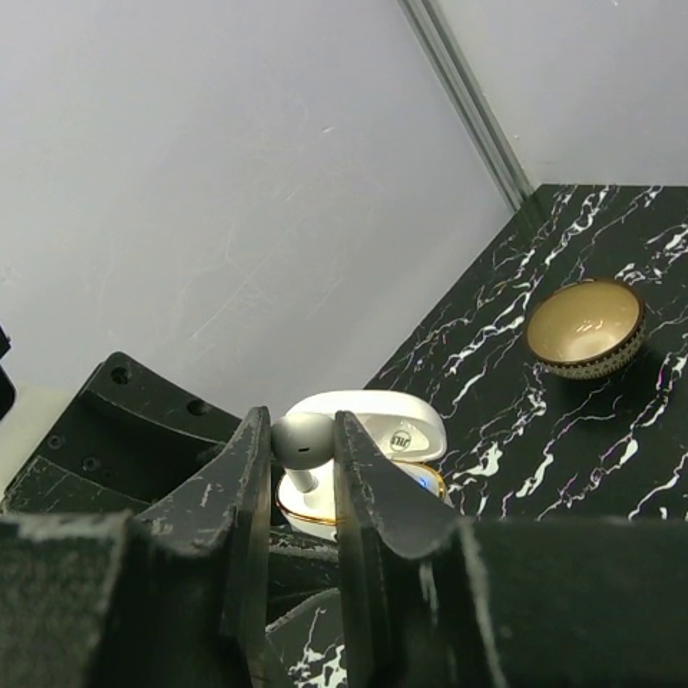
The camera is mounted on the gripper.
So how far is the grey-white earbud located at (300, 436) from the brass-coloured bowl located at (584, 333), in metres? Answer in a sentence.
The direct distance between the grey-white earbud located at (300, 436) and the brass-coloured bowl located at (584, 333) works out to 0.516 m.
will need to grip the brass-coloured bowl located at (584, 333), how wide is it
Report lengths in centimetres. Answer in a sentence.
Measured across, the brass-coloured bowl located at (584, 333) comes to 11.0 cm.
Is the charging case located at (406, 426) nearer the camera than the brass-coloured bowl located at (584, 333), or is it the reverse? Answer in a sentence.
Of the two, the charging case located at (406, 426) and the brass-coloured bowl located at (584, 333), the one nearest the camera is the charging case.
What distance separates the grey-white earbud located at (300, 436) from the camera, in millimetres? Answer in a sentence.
The camera is separated from the grey-white earbud located at (300, 436) by 143 mm.
